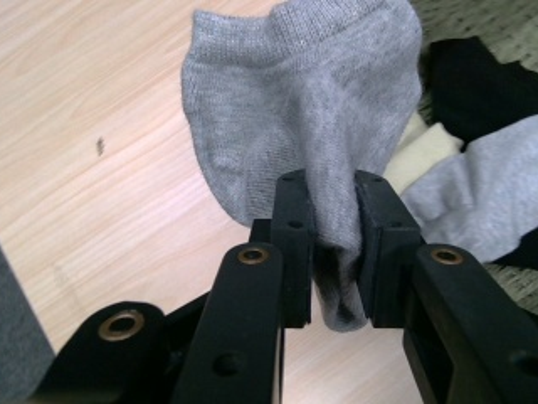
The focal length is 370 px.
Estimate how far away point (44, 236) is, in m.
0.298
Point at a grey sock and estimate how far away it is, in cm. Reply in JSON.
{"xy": [501, 189], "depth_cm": 23.9}
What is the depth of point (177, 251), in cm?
29.0
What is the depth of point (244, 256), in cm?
7.6
